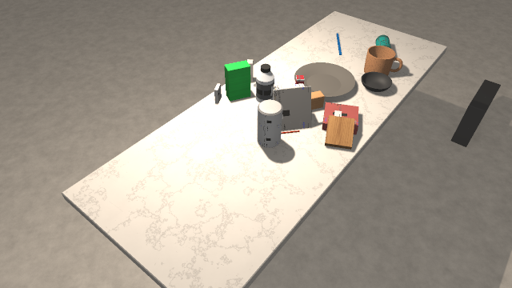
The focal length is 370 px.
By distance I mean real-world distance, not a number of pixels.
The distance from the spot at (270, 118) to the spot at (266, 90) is 8.3 inches.
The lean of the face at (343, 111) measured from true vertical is 90 degrees.
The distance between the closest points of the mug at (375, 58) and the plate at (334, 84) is 2.6 inches.
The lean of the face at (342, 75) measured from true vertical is 65 degrees.
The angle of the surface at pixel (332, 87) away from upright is 89 degrees.
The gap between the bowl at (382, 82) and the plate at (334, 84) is 0.8 inches.
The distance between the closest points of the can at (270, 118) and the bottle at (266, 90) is 5.4 inches.
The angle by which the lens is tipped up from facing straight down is 46 degrees.
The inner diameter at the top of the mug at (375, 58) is 3.4 inches.
